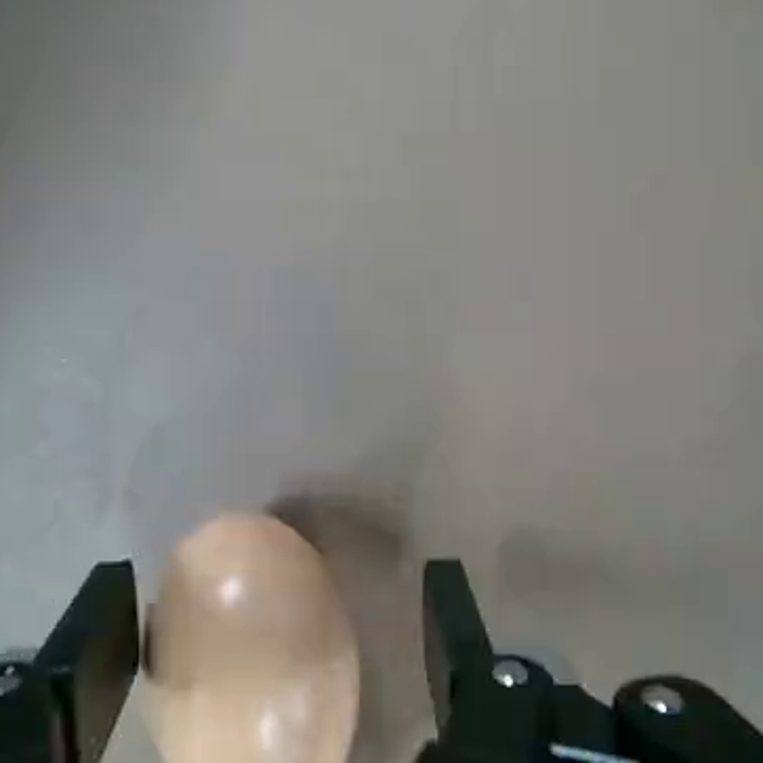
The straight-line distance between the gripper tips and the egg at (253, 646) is 1.6 cm.
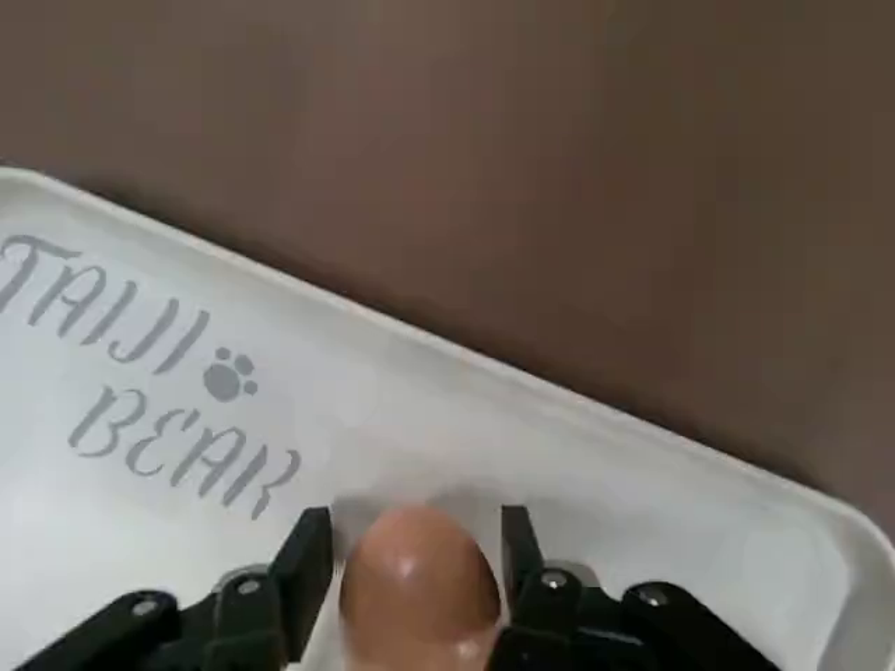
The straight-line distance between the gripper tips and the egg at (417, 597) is 2.9 cm.
